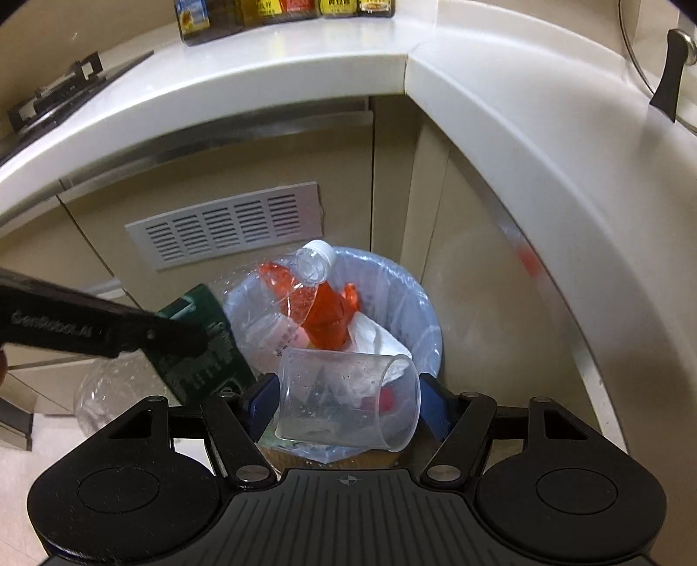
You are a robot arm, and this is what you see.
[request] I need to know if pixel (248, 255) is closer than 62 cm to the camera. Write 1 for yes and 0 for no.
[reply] 1
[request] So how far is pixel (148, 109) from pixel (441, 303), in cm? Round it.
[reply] 33
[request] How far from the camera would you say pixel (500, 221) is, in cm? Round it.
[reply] 18
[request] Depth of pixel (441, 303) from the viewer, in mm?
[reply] 318
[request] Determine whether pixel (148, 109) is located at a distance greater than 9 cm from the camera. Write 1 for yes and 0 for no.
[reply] 1
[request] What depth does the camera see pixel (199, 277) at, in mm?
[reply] 402
